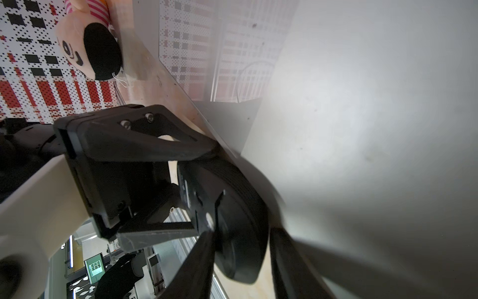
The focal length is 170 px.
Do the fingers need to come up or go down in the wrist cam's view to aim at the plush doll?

Should be up.

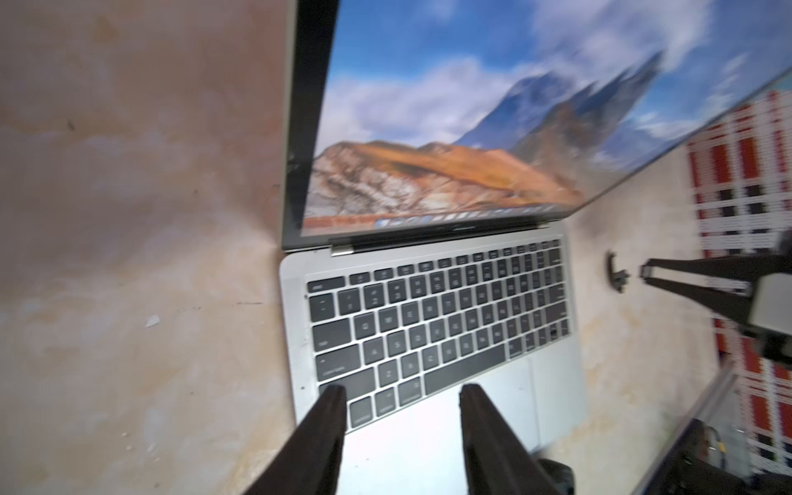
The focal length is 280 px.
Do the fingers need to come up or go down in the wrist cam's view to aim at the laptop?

Should be up.

